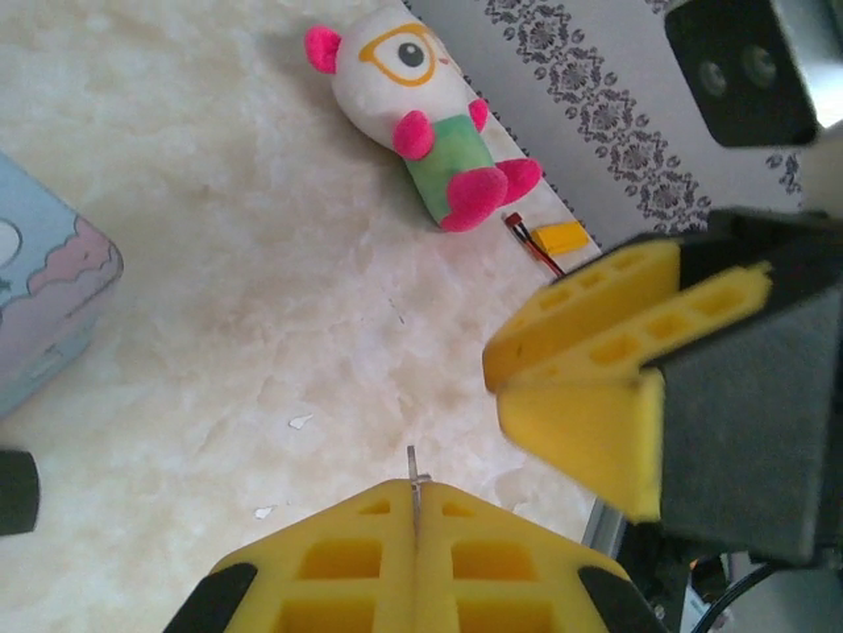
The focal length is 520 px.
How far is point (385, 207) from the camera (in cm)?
41.6
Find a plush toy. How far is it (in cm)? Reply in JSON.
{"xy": [399, 86], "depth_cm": 38.2}
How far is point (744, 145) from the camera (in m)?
0.130
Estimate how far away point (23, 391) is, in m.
0.204
